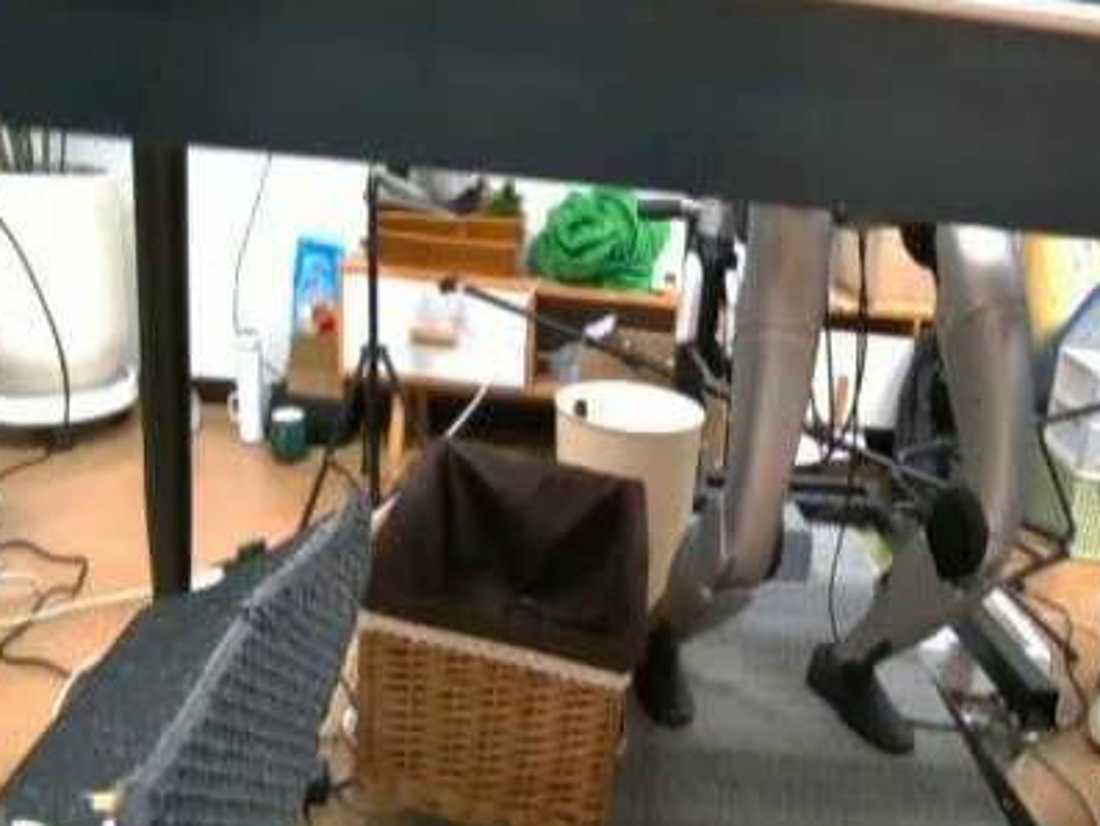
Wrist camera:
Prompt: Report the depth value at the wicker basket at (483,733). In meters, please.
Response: Depth: 0.994m.

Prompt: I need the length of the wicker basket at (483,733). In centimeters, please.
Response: Probably 28.2cm.

